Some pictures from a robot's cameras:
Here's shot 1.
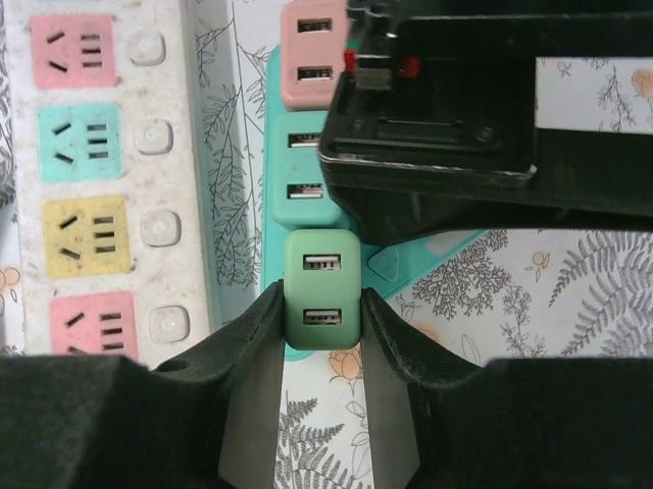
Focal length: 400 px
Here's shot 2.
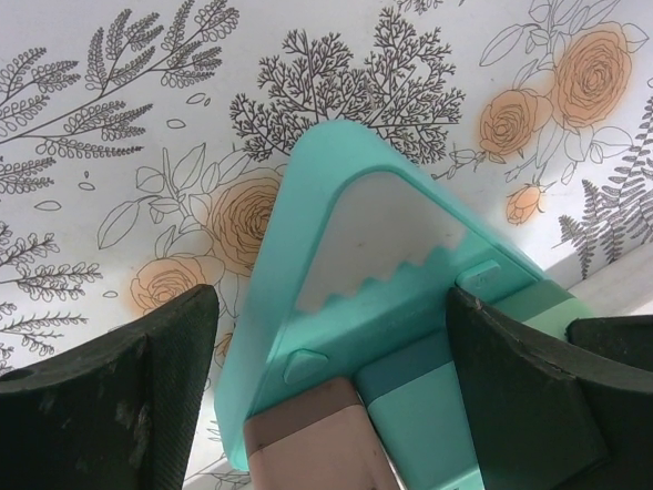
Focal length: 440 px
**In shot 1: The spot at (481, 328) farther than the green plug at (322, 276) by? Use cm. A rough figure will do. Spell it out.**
Nine centimetres.

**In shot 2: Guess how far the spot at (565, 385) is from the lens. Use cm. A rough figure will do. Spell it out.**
Seven centimetres.

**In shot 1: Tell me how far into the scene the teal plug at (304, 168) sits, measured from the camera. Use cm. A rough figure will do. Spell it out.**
Thirteen centimetres.

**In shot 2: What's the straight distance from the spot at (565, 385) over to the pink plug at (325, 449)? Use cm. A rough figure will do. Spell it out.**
Eight centimetres.

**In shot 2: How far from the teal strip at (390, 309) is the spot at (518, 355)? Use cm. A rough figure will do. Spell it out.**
Five centimetres.

